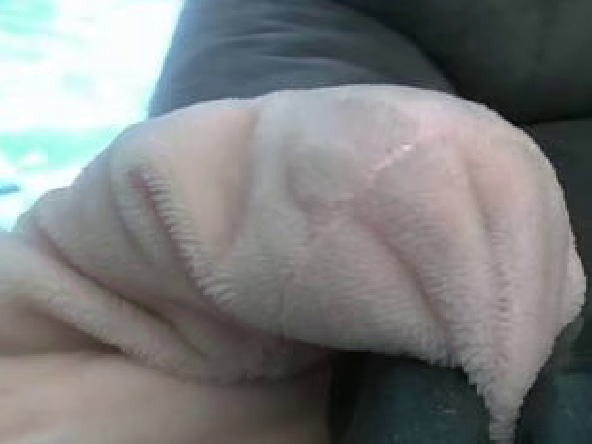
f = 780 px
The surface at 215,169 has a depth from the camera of 0.09 metres.
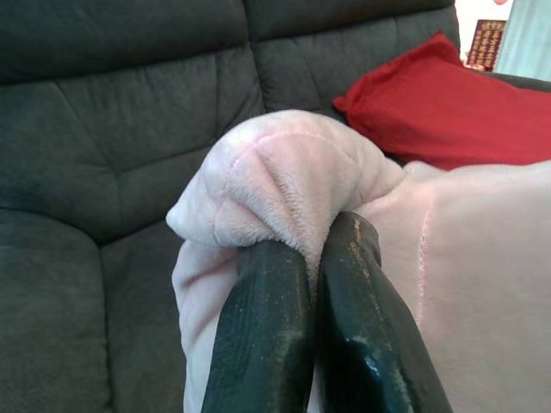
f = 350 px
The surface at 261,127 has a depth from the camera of 0.08 metres.
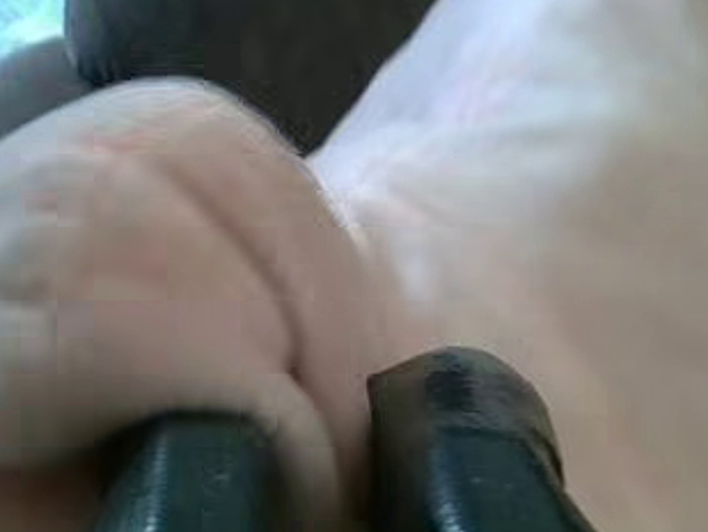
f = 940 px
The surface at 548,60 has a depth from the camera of 0.26 metres.
